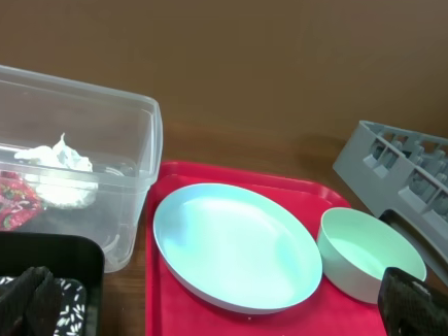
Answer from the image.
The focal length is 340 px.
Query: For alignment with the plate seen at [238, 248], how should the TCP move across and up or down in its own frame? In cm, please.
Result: Right by 2.0 centimeters, down by 17.1 centimeters.
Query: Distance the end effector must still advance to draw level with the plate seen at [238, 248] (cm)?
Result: 22.0 centimeters.
